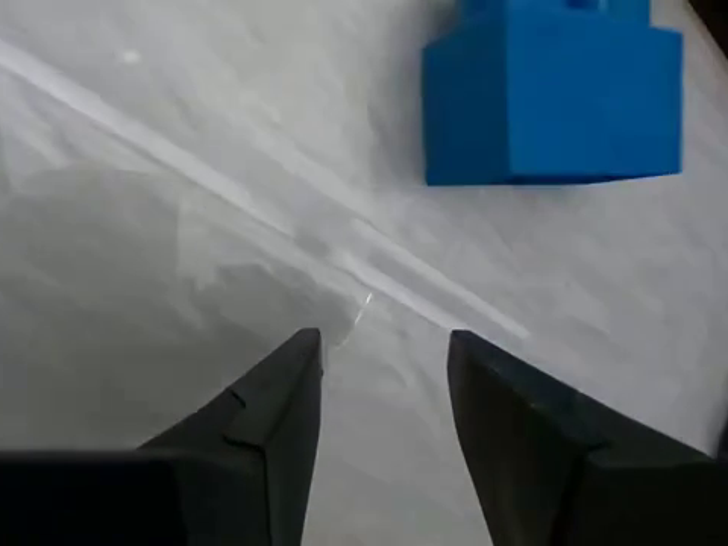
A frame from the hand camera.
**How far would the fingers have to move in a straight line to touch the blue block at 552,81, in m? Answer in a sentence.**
Distance from the claw tips to the blue block at 552,81 is estimated at 0.075 meters.

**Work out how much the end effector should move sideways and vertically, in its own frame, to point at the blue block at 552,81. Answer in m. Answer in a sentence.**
The in-plane displacement from the gripper axis to the blue block at 552,81 amounts to 0.040 meters to the right and 0.057 meters up.

